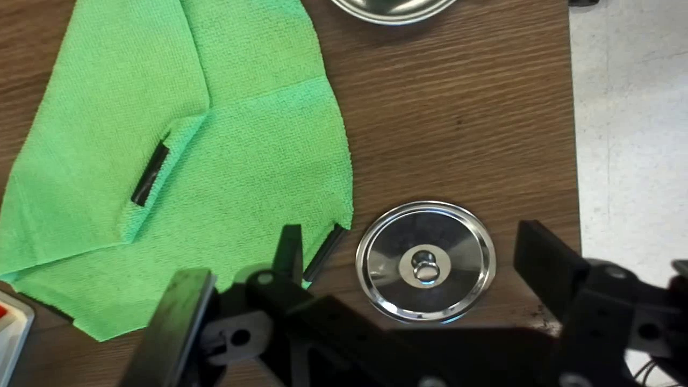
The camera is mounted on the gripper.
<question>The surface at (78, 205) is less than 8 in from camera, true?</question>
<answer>No.</answer>
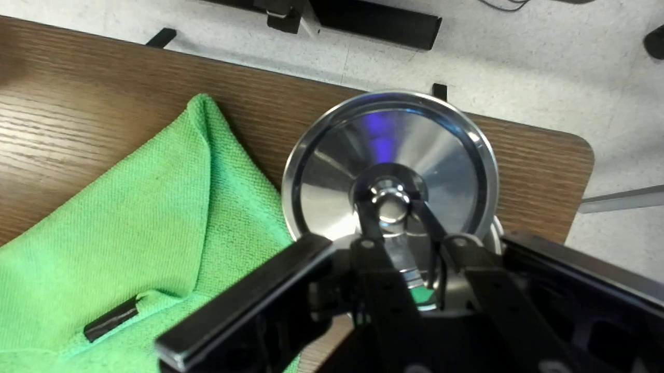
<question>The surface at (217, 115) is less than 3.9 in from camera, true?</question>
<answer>No.</answer>
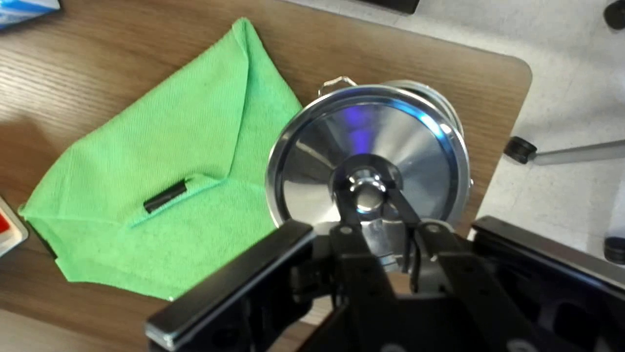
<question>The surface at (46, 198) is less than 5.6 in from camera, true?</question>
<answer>No.</answer>
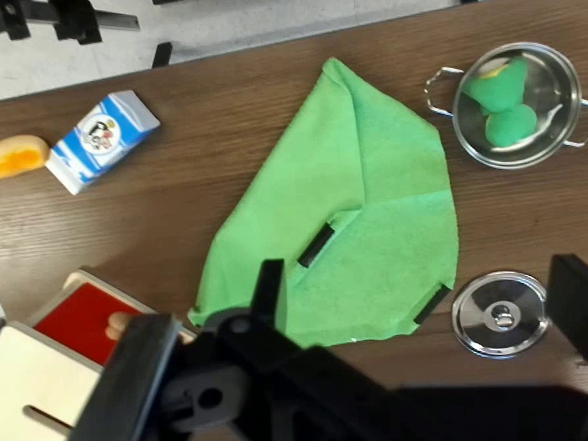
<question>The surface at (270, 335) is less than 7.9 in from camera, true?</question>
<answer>Yes.</answer>
